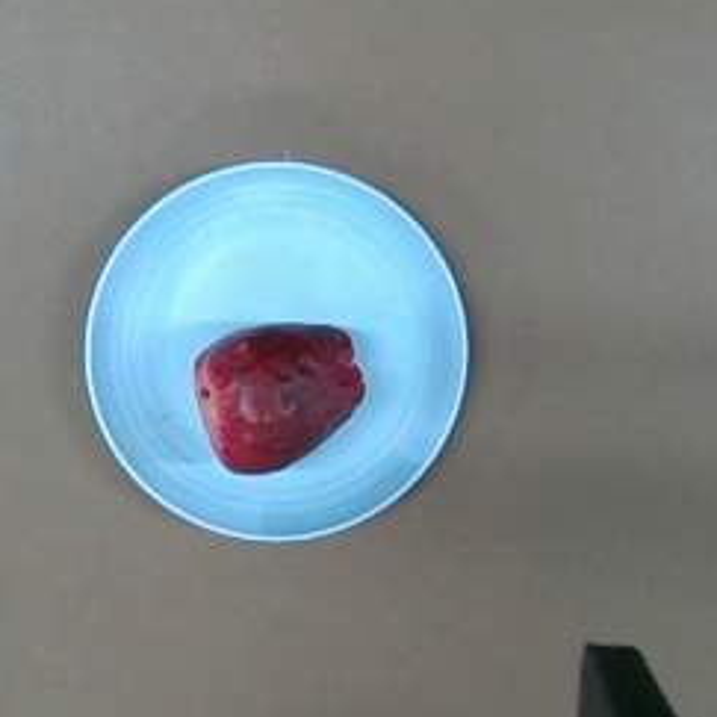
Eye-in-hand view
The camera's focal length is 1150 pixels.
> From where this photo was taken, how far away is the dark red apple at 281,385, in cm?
55.5 cm
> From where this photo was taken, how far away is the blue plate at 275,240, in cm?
61.3 cm
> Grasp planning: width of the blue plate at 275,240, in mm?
200 mm
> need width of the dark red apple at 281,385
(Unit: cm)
8.3 cm
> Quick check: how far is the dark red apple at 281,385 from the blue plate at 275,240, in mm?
93 mm
